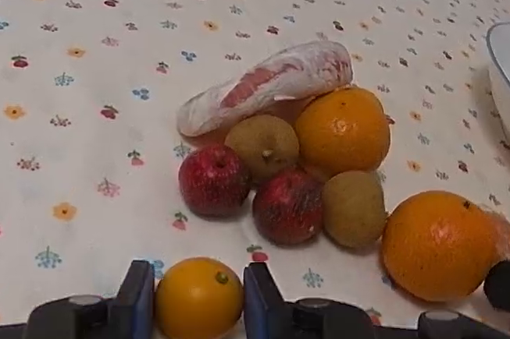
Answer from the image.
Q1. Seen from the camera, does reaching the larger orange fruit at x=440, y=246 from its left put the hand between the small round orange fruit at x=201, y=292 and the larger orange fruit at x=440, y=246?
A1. Yes

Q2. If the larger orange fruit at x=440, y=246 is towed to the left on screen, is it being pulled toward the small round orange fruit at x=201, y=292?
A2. Yes

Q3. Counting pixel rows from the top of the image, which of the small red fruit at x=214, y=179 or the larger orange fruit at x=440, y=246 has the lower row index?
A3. The small red fruit

